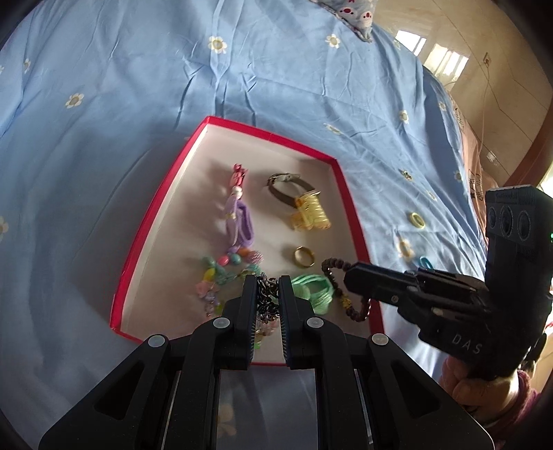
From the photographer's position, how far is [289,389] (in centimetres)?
12.6

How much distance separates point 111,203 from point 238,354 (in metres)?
0.186

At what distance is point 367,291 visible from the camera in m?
0.132

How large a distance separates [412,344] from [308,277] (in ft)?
0.484

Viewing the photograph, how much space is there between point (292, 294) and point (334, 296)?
0.108 m

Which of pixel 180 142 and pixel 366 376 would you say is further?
pixel 180 142

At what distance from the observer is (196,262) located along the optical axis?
16.6 centimetres

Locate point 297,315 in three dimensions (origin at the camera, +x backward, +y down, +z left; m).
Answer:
(-0.084, 0.037, -0.013)

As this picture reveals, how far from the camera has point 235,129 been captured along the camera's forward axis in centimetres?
28.3

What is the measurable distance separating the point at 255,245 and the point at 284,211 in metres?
0.061

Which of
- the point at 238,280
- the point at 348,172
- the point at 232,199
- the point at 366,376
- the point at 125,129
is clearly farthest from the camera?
the point at 348,172

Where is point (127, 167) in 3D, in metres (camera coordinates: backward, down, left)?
(-0.199, -0.068, 0.159)

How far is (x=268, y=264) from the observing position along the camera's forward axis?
0.625 feet

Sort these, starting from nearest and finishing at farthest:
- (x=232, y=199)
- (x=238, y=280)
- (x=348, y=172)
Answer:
(x=238, y=280)
(x=232, y=199)
(x=348, y=172)

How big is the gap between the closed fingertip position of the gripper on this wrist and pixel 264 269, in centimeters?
5.5

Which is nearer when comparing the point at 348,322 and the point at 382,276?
the point at 382,276

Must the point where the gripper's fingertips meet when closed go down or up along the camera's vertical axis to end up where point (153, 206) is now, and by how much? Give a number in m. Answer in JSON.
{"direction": "up", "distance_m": 0.052}

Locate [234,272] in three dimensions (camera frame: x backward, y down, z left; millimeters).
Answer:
(-169, 36, 26)

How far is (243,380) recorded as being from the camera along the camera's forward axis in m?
0.122

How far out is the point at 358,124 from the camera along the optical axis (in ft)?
1.567

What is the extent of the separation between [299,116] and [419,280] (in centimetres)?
40.0

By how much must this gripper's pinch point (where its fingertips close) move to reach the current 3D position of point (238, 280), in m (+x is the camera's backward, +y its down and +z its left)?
(-0.033, 0.007, 0.021)

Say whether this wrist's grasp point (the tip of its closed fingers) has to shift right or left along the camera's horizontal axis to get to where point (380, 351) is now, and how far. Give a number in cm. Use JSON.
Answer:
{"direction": "right", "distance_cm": 4.1}

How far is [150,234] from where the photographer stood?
0.156 metres

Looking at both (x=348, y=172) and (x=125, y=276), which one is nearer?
(x=125, y=276)

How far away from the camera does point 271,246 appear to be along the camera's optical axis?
0.203m

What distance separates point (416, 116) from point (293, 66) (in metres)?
0.494
